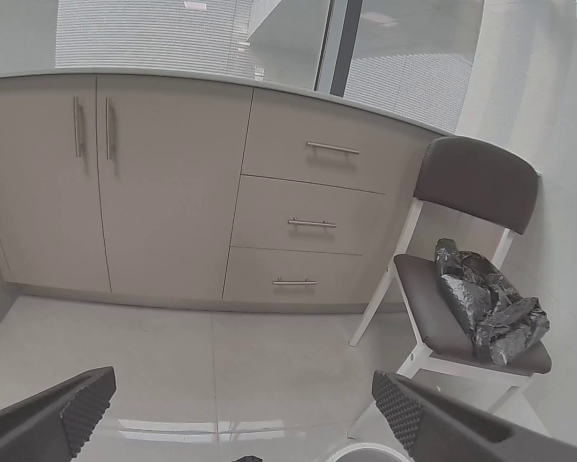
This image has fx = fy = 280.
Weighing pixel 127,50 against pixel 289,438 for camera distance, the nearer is pixel 289,438.
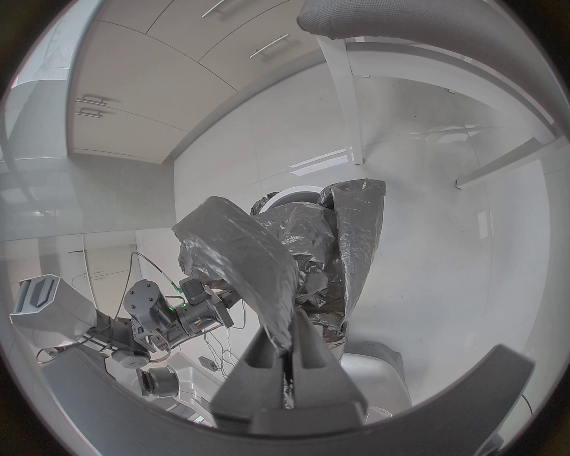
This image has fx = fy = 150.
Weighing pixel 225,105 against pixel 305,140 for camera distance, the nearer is pixel 305,140.
